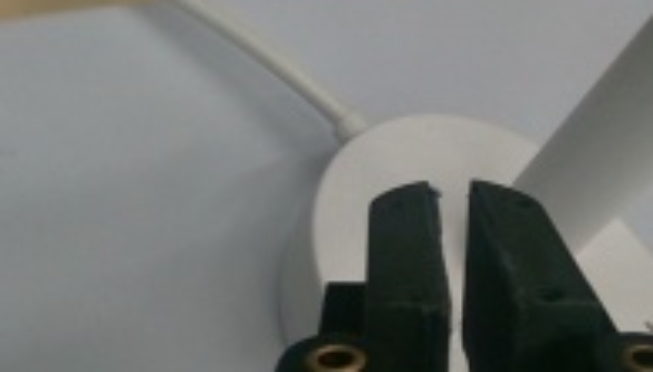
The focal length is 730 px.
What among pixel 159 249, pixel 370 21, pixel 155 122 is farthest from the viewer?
pixel 370 21

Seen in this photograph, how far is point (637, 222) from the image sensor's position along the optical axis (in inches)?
10.07

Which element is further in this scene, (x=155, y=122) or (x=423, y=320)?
(x=155, y=122)

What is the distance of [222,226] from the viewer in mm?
199

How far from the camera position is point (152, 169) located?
0.664 feet

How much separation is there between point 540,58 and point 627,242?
0.394 ft

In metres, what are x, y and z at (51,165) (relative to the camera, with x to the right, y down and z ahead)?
(-0.070, -0.005, 0.193)

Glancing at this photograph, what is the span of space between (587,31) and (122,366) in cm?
25.3

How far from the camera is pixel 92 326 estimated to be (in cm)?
17.1

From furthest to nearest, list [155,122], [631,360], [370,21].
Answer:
[370,21]
[155,122]
[631,360]

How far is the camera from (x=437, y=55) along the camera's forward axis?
10.93 inches

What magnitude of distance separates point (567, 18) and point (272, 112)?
0.167 meters

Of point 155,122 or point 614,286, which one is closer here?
point 614,286

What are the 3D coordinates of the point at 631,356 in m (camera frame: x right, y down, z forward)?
(0.030, 0.017, 0.068)

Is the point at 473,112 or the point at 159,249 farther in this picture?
the point at 473,112

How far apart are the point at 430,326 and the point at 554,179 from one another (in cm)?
8.5

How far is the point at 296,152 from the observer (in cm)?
22.3

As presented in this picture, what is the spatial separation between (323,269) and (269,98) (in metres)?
0.085

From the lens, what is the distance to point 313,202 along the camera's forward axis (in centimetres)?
17.7

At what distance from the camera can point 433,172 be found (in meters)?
0.192

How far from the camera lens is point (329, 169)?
0.182 m

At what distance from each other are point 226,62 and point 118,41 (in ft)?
0.107

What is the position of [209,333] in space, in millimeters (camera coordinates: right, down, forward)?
(-28, 36, 179)
